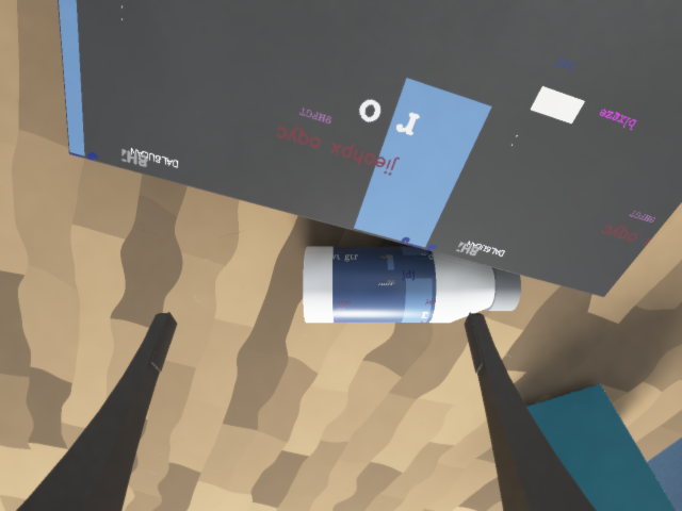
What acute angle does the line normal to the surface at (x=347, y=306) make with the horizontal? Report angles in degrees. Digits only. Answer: 87
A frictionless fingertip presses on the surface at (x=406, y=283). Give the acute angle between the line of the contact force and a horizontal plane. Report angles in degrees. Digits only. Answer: 54
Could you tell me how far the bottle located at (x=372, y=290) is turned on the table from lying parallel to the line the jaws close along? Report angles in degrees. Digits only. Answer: 1
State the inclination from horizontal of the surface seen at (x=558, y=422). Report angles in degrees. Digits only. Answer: 60
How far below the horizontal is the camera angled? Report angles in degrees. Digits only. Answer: 59
